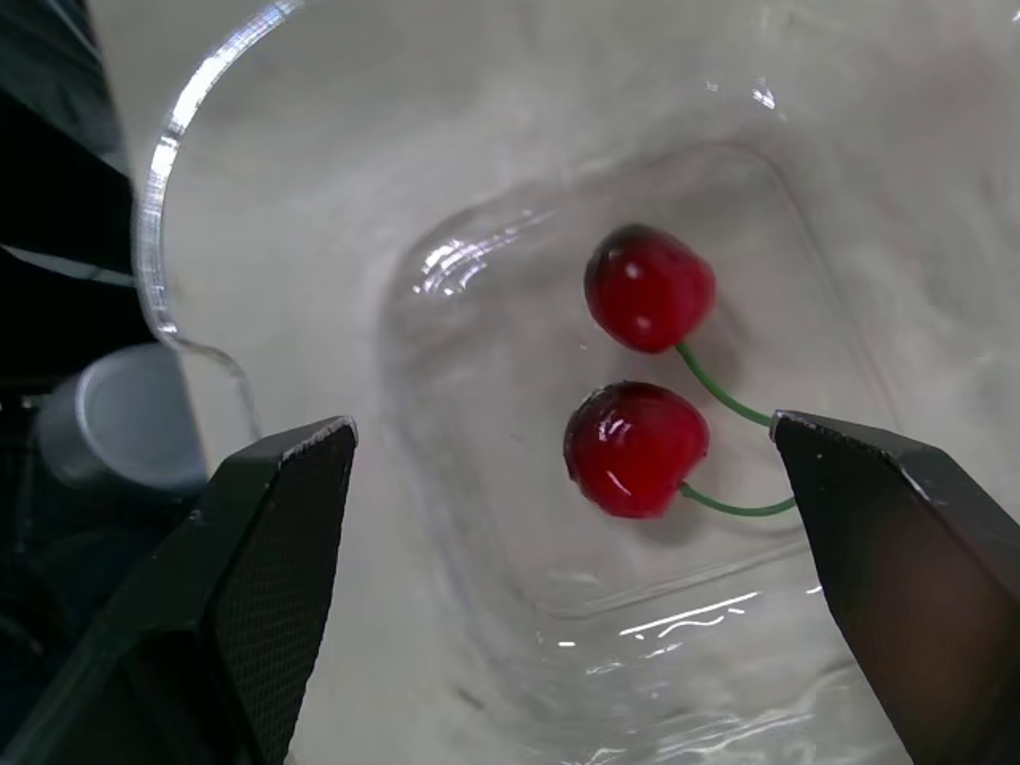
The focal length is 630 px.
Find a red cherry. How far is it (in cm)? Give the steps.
Position in the image: (635, 439)
Edges: (591, 501), (669, 392)
Span in the image = √((669 - 591)² + (501 - 392)²) = 134 px
Physical span ≈ 3.2 cm
Distance from the camera = focal length · physical span / span in the image = 630 · 3.2 / 134 = 15.0 cm
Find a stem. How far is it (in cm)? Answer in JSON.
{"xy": [698, 373], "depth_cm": 15.6}
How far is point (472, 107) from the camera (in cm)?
17.8
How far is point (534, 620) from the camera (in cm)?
16.2
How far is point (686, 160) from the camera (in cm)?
16.3
